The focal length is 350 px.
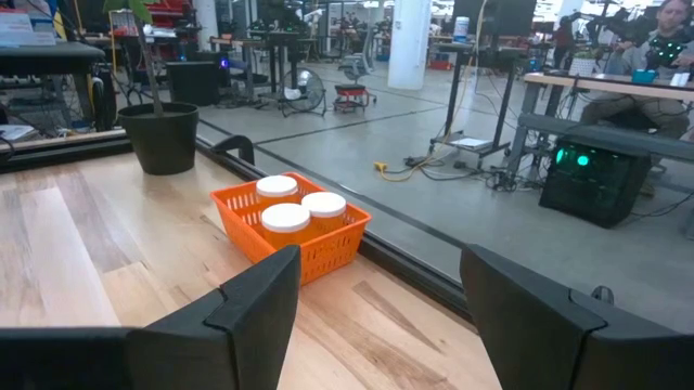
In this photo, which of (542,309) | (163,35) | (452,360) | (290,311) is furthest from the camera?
(163,35)

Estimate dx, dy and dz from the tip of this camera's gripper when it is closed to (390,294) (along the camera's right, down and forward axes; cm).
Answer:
(3.1, 7.6, 23.4)

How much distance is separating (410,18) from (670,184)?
3.532 m

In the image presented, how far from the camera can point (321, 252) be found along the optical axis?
332mm

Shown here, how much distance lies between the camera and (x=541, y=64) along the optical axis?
8.855 ft

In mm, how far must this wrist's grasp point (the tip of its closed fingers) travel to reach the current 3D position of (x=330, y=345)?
204

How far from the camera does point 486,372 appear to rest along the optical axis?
26.9 cm

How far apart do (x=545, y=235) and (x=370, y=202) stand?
3.587ft

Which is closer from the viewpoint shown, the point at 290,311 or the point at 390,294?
the point at 290,311

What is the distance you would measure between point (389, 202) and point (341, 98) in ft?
8.800

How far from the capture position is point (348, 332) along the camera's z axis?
0.298 m

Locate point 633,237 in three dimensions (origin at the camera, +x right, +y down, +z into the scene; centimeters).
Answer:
(171.0, 24.1, 208.6)

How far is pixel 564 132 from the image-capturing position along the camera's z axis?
93.96 inches

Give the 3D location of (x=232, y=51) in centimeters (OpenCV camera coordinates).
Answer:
(-163.5, -206.7, 495.4)

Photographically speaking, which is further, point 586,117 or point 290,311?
point 586,117

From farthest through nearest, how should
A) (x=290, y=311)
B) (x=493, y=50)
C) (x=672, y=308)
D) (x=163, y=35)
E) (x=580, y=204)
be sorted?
(x=163, y=35), (x=493, y=50), (x=580, y=204), (x=672, y=308), (x=290, y=311)

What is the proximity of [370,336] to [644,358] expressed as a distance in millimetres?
266

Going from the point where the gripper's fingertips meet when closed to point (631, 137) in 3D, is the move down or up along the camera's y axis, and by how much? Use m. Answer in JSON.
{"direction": "up", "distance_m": 0.383}

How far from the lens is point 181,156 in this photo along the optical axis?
1.892 ft

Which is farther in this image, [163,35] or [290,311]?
[163,35]

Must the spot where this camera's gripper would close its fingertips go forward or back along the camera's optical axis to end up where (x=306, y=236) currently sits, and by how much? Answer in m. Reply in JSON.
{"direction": "forward", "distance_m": 0.240}

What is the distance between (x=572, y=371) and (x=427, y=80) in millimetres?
5822

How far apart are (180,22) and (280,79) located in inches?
62.10

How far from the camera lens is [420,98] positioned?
5087 mm

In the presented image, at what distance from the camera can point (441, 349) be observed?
287 mm

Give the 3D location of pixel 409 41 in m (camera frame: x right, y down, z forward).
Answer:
(0.849, -2.165, 4.870)

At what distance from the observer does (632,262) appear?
1852mm
